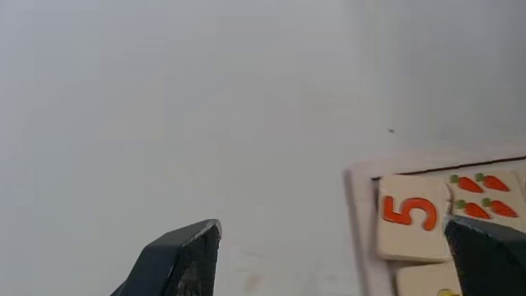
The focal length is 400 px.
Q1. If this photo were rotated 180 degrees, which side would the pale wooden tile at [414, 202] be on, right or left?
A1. left

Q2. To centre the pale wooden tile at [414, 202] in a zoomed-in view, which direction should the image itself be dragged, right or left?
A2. left

